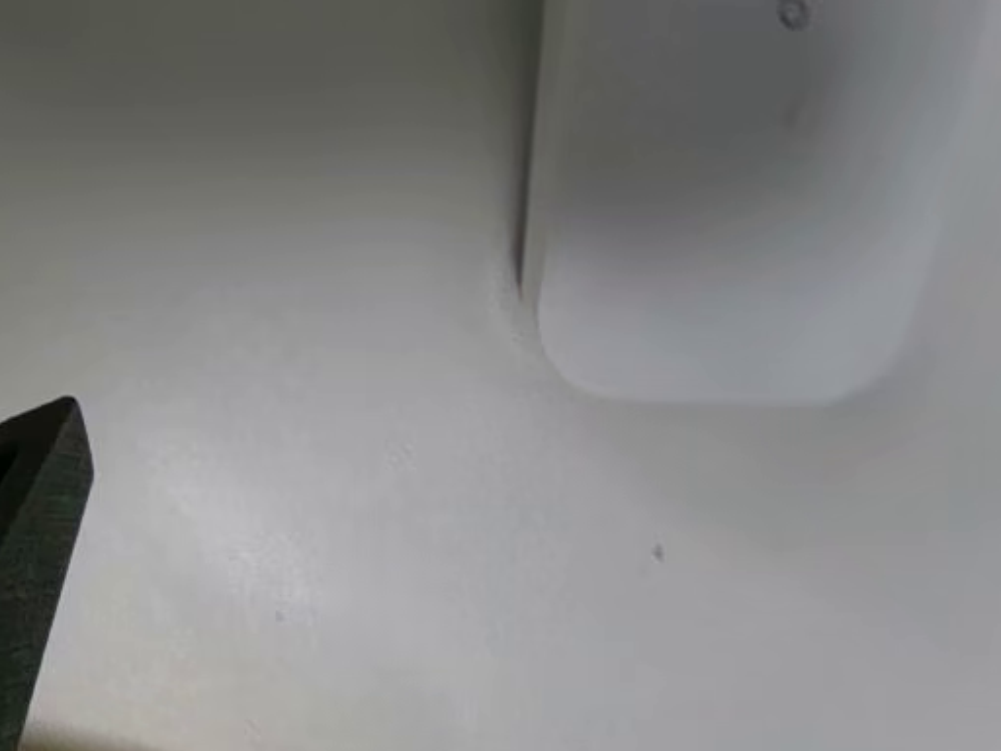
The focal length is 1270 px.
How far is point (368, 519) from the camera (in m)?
0.222
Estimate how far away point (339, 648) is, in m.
0.229
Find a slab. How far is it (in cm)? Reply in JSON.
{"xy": [751, 96], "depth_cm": 18.1}
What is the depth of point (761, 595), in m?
0.243
